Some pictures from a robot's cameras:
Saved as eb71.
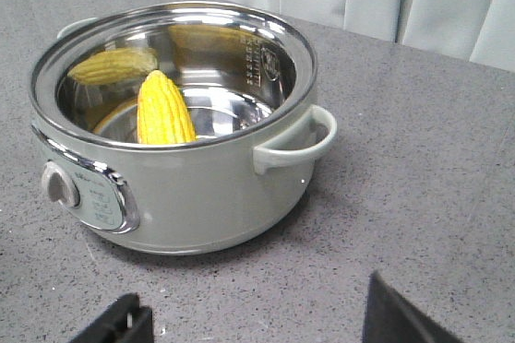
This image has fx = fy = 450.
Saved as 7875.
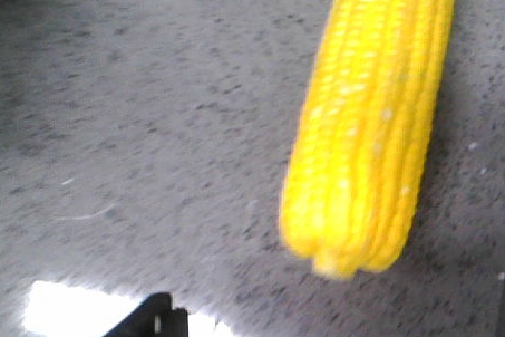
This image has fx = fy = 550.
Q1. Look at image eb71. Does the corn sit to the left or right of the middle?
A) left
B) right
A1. A)

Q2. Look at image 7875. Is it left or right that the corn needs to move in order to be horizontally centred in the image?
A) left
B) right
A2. A)

